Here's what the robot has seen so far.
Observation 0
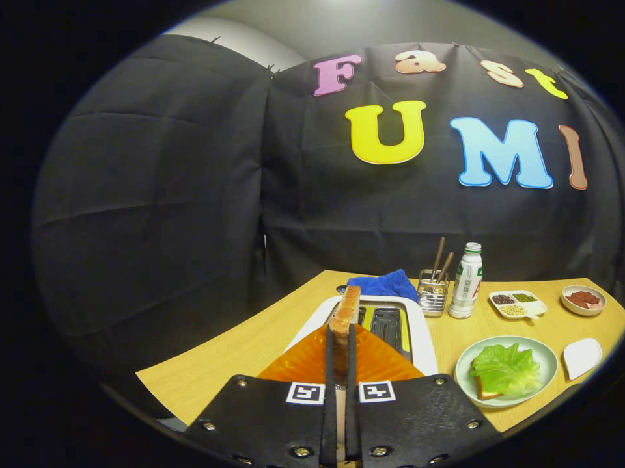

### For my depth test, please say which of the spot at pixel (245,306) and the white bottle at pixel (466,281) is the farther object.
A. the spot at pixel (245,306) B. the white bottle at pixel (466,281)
A

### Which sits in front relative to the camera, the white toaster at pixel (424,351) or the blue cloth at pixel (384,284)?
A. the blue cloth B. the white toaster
B

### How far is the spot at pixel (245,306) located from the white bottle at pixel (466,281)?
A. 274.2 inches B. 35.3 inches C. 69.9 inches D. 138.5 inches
B

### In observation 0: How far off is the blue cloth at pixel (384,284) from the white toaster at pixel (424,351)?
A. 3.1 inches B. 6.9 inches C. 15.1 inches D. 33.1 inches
C

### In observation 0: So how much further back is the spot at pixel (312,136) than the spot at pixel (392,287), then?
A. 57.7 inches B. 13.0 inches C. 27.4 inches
B

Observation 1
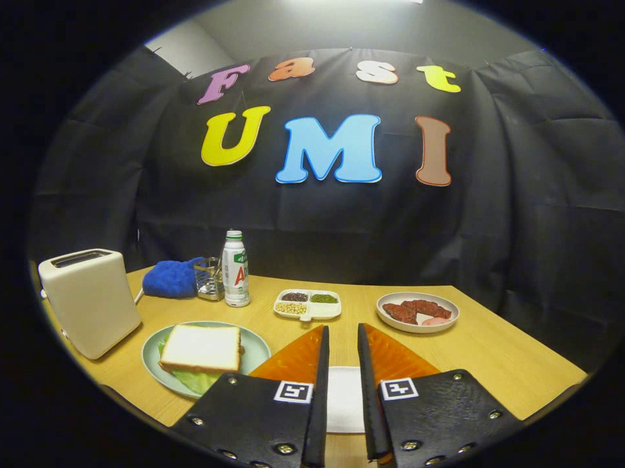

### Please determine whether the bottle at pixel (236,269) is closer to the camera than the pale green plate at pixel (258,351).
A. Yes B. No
B

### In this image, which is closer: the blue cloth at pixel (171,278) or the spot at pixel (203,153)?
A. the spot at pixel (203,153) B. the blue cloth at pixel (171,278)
B

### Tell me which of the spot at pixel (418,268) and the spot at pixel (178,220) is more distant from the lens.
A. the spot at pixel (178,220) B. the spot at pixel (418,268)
A

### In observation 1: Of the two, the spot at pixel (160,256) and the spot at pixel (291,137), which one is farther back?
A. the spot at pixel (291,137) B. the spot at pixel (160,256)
B

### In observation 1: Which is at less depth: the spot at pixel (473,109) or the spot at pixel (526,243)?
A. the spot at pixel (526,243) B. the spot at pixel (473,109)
A

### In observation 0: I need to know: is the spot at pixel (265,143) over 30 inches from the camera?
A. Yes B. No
A

